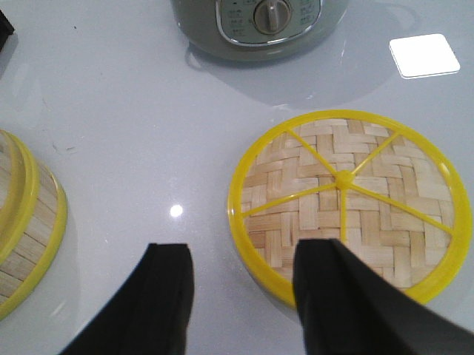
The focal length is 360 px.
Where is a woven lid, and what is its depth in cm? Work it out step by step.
Position in the image: (351, 177)
Edges: (229, 208), (468, 204)
Apparent span = √((468 - 229)² + (208 - 204)²) = 239 px
True span ≈ 21.4 cm
Depth = focal length × true span / apparent span = 360 × 21.4 / 239 = 32.2 cm
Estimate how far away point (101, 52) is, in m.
0.559
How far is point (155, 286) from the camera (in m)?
0.087
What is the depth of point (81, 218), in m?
0.394
